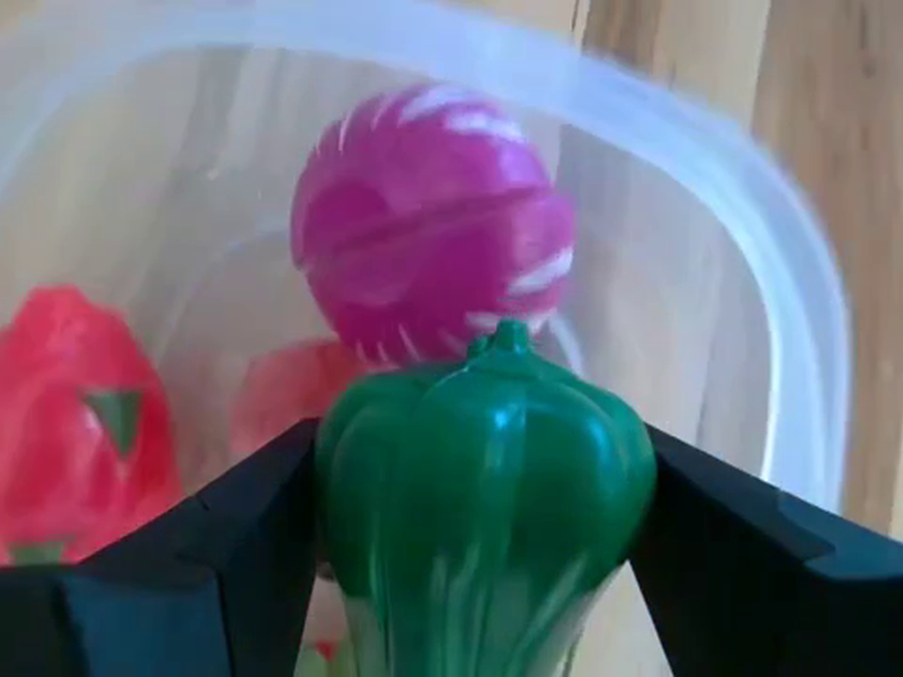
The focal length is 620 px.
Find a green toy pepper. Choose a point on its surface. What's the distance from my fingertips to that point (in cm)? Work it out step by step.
Where the fingertips would meet: at (470, 447), depth ≈ 10.9 cm
Green toy pepper: at (488, 467), depth ≈ 7.4 cm
Ahead = object depth − fingertip depth = 7.4 − 10.9 = -3.5 cm
Right of the fingertips ≈ -0.1 cm
Down from the fingertips ≈ -0.4 cm
Straight-line distance = √(ahead² + right² + down²) = √((-3.5)² + (-0.1)² + (-0.4)²) = 3.5 cm
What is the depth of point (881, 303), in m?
0.155
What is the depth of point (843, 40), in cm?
16.6
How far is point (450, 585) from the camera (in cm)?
7.5
